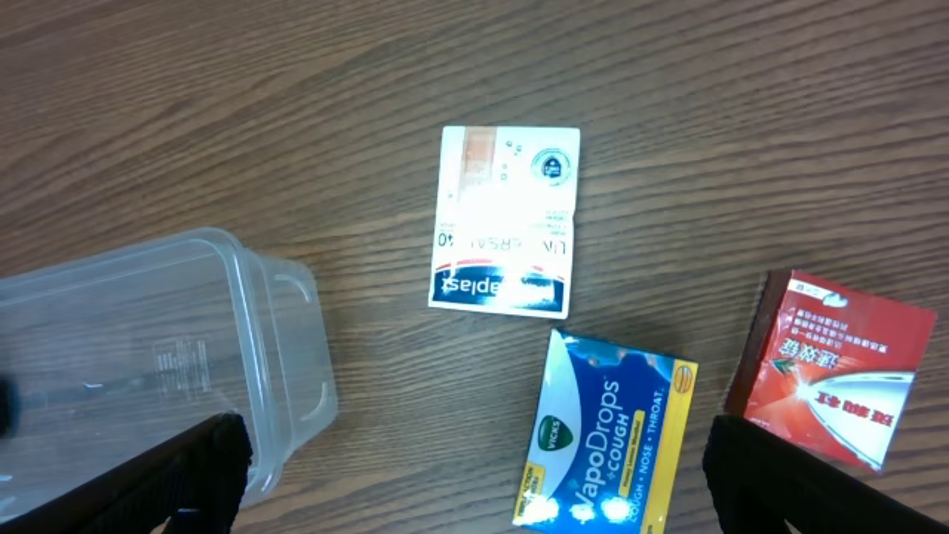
- How far does the hand need to go straight ahead to be even with the container near (163,334)? Reply in plain English.
- 21.9 cm more.
- if the hand moves 20 cm straight ahead, does it still fall short of the red box near (835,347)
(yes/no)
- no
- My fingers vs the red box near (835,347): how far apart, left to right? Reply in plain English.
- Maybe 19.0 cm right.
